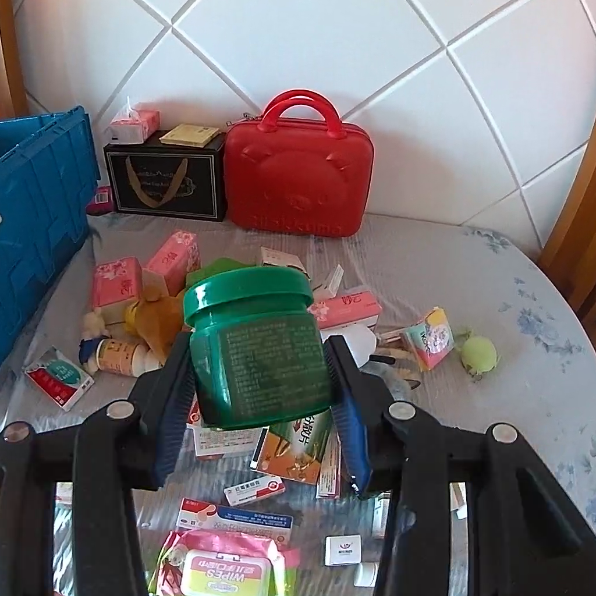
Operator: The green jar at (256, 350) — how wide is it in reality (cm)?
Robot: 3.6 cm.
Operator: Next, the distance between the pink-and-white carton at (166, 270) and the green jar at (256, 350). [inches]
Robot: 20.2 in.
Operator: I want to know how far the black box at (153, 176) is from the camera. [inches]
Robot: 30.6 in.
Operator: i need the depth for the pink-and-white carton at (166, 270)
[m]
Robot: 0.577 m.
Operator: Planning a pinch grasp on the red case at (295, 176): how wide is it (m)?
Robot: 0.292 m.
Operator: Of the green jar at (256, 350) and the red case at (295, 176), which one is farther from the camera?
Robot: The red case.
